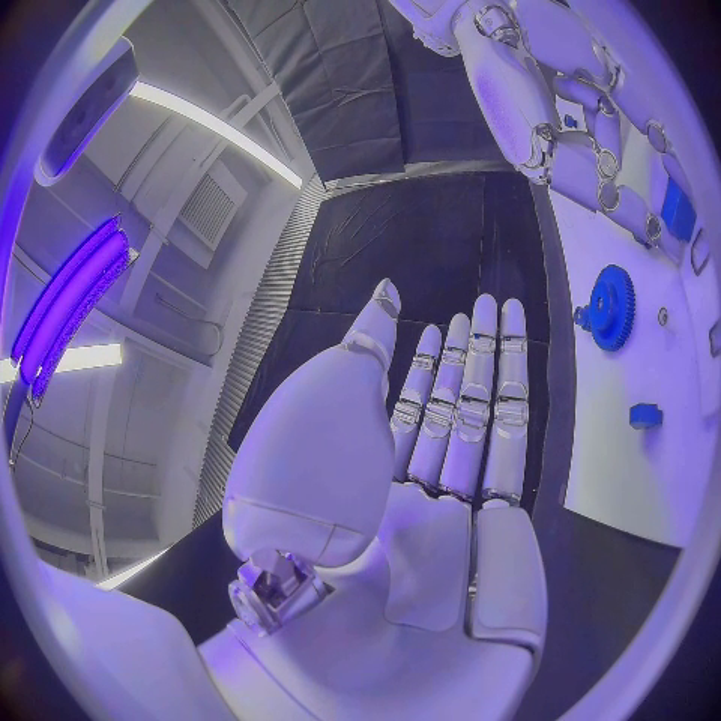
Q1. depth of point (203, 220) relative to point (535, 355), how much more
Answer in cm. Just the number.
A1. 84

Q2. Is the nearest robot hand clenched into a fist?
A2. No, its fingers are extended.

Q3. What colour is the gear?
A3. The gear is blue.

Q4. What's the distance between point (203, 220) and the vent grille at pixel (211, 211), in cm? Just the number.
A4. 11

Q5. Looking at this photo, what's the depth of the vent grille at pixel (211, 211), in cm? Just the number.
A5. 139

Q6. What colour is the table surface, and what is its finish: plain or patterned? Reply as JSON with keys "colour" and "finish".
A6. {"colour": "white", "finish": "plain"}

